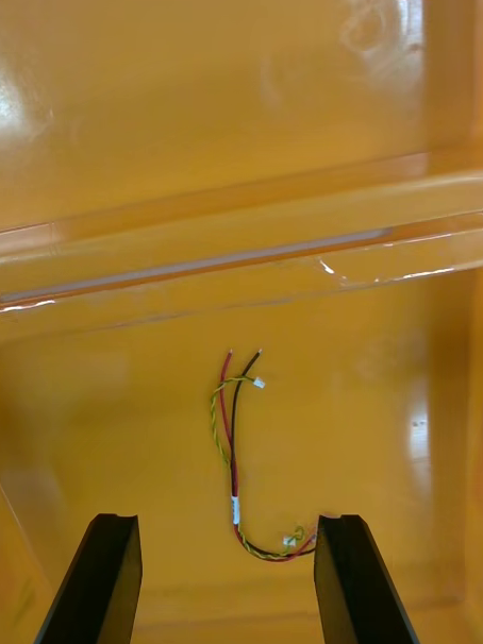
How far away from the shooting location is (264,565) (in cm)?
29.3

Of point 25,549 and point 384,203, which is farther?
point 25,549

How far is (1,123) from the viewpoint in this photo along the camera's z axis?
0.193 metres

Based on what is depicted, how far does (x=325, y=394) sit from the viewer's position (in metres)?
0.245

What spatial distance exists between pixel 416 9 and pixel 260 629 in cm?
39.0

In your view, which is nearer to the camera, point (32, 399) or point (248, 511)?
point (32, 399)

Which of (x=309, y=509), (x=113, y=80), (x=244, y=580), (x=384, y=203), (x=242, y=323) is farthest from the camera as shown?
(x=244, y=580)

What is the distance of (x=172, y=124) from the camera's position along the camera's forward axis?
0.636 ft

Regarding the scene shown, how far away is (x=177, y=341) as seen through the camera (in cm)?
23.2

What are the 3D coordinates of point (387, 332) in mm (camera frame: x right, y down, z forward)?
(80, 6, 231)

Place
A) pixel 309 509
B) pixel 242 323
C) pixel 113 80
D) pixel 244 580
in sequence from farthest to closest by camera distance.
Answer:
pixel 244 580
pixel 309 509
pixel 242 323
pixel 113 80

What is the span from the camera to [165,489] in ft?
0.882

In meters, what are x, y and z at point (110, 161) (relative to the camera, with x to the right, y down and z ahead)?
(-0.063, -0.077, 0.199)

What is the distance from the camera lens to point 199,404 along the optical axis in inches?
9.71

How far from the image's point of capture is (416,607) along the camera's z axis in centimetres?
30.8

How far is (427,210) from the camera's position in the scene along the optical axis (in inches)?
5.70

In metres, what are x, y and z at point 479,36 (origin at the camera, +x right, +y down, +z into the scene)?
(0.102, -0.122, 0.181)

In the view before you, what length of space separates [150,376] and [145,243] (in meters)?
0.110

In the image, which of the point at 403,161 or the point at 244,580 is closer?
the point at 403,161

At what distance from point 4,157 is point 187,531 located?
0.250 meters

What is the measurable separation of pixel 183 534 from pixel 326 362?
156 mm

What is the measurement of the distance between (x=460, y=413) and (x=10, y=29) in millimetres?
303

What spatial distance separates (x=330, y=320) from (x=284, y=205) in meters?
0.098
